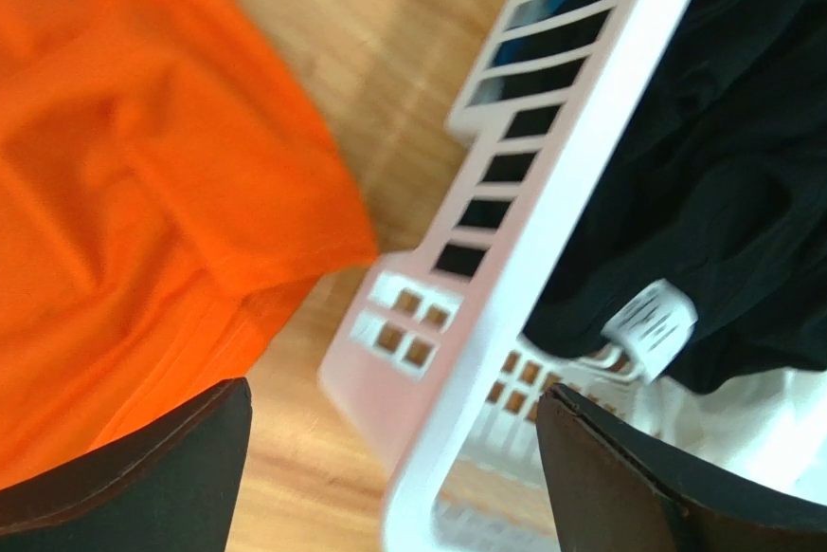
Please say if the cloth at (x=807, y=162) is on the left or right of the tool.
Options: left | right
right
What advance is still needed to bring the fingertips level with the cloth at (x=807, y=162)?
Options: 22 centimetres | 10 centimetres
10 centimetres
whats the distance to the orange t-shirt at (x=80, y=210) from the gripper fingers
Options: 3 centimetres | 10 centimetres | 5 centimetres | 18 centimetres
18 centimetres
